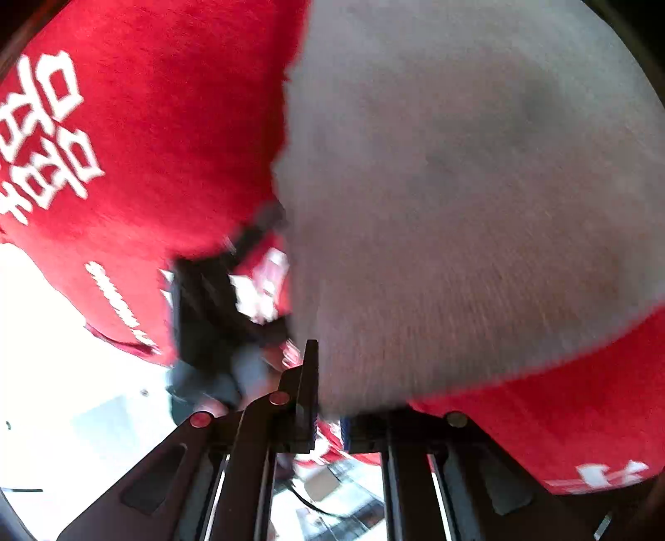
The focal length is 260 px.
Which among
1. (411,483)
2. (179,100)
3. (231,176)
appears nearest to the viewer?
(411,483)

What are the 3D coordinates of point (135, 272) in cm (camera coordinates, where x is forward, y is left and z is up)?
(39.3, 37.4, 2.0)

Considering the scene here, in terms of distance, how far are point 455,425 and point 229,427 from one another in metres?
0.072

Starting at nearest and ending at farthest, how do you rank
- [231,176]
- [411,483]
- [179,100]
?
[411,483] < [179,100] < [231,176]

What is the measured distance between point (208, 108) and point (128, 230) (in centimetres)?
24.9

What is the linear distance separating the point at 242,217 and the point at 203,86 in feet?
0.623

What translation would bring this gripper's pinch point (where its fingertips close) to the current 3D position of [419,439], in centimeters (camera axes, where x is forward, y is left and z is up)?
(-7.0, -2.5, -0.8)

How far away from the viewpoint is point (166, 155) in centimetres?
20.4

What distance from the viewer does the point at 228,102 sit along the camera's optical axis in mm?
178

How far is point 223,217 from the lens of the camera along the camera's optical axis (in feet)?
1.026

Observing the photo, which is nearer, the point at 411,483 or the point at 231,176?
the point at 411,483

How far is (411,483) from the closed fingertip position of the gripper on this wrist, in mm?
87

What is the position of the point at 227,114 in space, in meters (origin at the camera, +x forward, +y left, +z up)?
(0.189, 0.095, 0.157)

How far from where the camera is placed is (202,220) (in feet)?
1.011

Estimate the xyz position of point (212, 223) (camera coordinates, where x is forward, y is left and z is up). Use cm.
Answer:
(31.8, 15.8, 8.1)

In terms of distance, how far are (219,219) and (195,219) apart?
0.112 ft

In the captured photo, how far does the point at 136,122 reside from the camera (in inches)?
6.21

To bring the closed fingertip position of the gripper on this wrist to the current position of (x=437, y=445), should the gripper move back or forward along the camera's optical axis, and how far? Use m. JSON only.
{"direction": "back", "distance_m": 0.071}

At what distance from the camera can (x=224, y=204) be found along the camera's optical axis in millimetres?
291

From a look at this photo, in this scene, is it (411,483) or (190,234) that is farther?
(190,234)

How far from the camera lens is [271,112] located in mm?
213

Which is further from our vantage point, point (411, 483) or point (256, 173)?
point (256, 173)

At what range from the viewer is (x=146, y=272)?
403 millimetres

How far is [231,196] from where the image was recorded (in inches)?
11.17

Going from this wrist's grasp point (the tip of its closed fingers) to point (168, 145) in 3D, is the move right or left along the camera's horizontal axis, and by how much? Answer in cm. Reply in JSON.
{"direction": "left", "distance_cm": 16.3}

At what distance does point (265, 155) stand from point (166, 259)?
27.4 centimetres

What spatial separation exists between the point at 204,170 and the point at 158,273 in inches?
11.14
